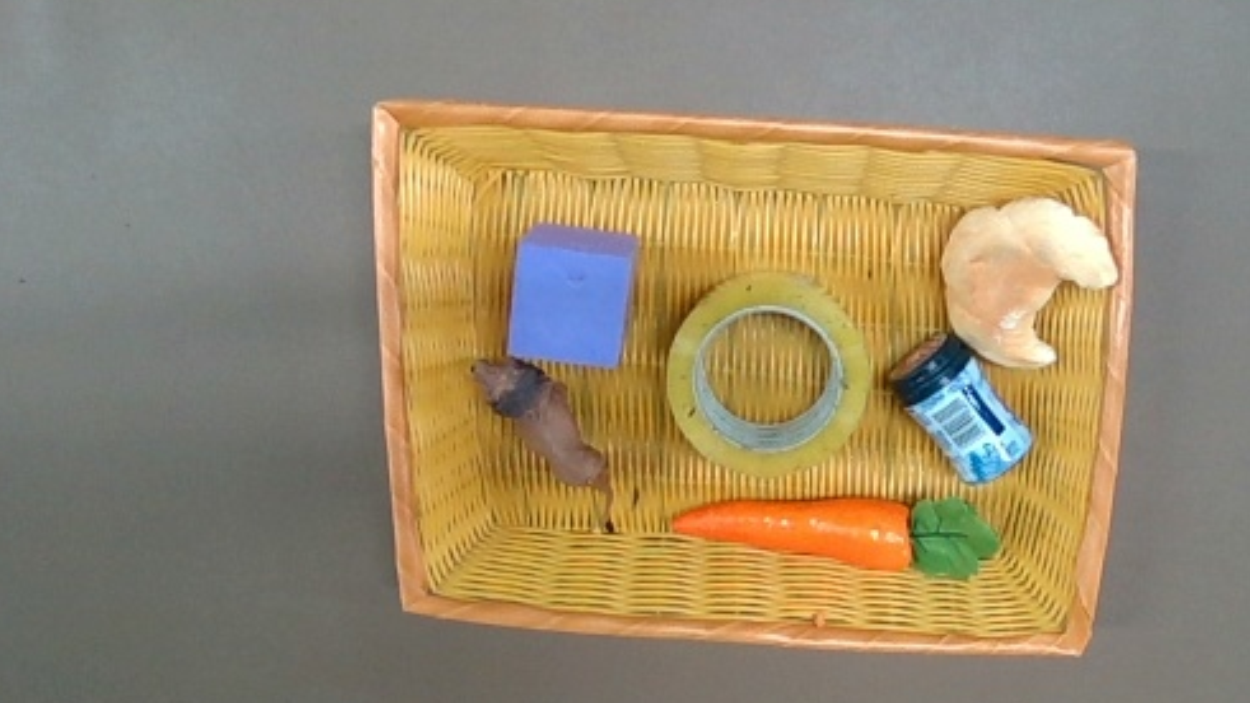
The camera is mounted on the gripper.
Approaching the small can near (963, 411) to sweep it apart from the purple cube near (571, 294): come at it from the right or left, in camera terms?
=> left
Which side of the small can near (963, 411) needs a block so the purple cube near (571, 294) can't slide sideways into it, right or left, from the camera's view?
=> left
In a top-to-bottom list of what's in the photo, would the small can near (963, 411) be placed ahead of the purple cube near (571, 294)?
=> no
